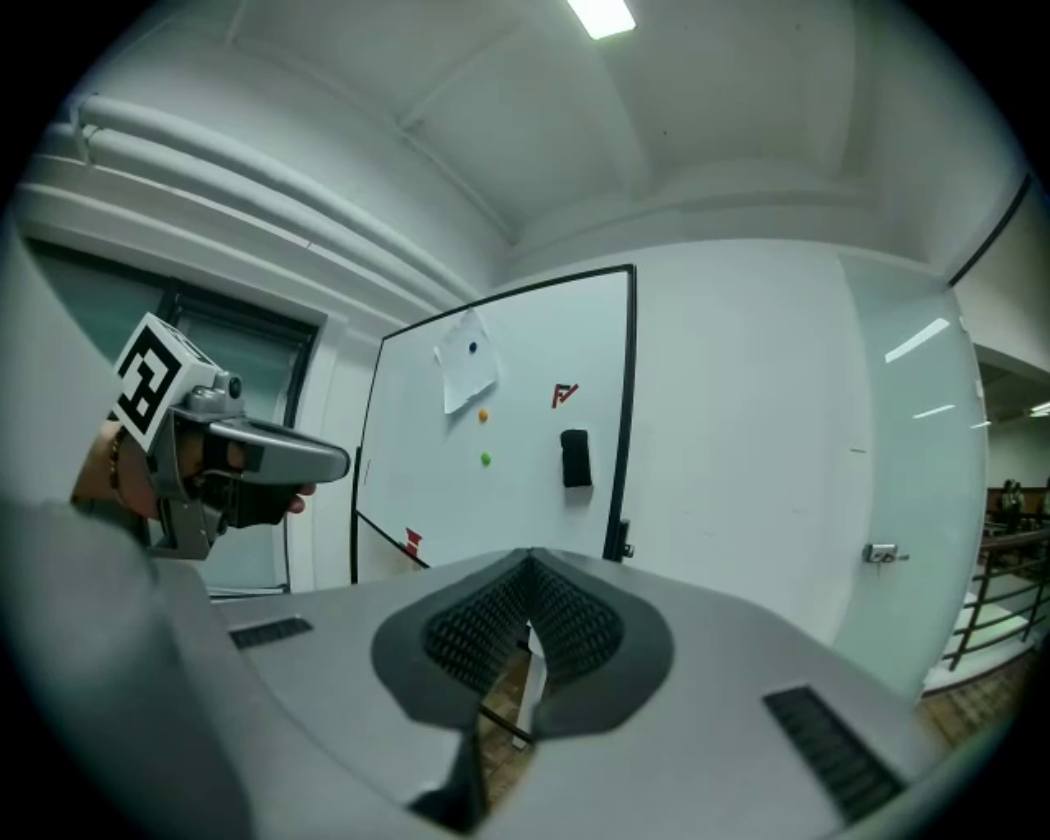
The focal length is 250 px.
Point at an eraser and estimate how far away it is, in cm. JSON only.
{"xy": [575, 458], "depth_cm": 48.2}
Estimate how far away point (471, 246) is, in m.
1.759
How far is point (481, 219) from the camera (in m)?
1.798
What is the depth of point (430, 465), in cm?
76.5
